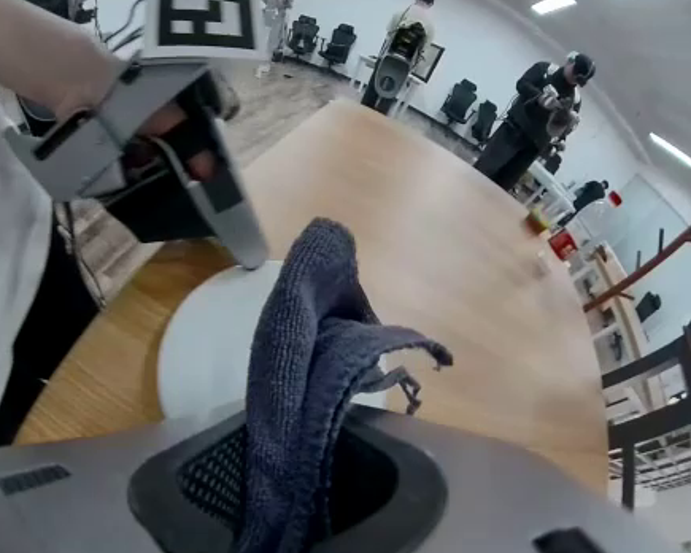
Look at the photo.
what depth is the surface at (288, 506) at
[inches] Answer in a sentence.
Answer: The z-distance from the camera to the surface at (288, 506) is 2.5 inches.
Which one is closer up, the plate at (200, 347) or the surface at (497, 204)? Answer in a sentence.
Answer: Comparing how far the plate at (200, 347) and the surface at (497, 204) are from the camera, the nearer is the plate at (200, 347).
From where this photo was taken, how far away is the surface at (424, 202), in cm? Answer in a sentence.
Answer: The range from the camera to the surface at (424, 202) is 37.4 centimetres.
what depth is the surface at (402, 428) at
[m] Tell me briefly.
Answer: The surface at (402, 428) is at a depth of 0.076 metres.
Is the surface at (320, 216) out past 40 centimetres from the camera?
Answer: No
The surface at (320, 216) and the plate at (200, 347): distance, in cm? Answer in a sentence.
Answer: A string stretched from the surface at (320, 216) to the plate at (200, 347) would measure 17.6 centimetres.
